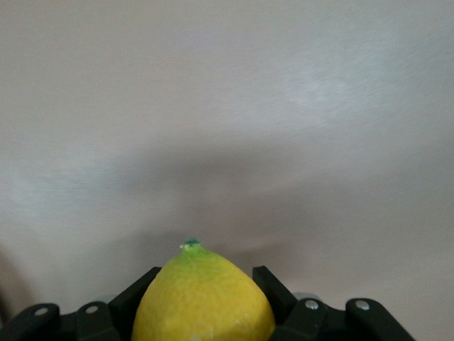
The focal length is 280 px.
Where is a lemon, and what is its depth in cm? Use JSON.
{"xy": [201, 298], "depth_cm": 10.7}
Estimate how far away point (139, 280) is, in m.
0.132
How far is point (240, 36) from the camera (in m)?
0.183
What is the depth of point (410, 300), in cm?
19.7
